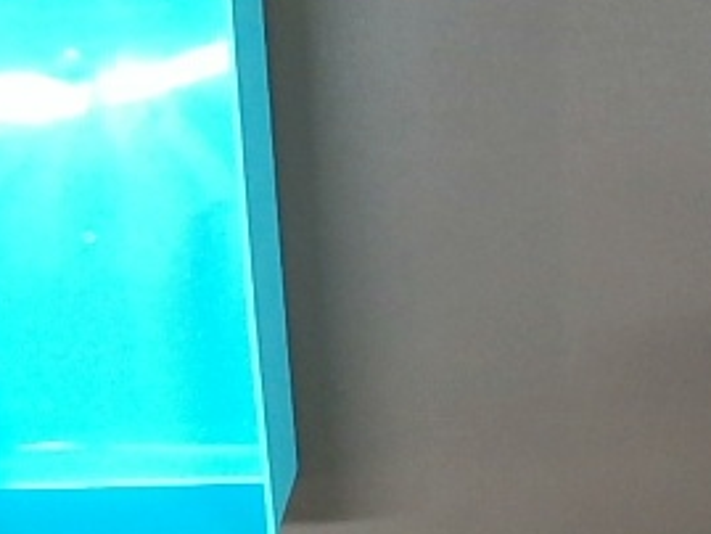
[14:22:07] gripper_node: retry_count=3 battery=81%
what is distance of the bin at column 6, row 231 to the camera Answer: Approx. 63.3cm
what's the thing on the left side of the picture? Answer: a bright blue plastic bin or tray
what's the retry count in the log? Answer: 3
How far back from the lens is the point at column 387, row 384? Answer: Approx. 61.2cm
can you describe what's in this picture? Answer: part of a shiny, bright blue plastic container sits on the left, next to a plain grey surface that fills the rest of the view.
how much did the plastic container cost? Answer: i can't tell the price from a photo.
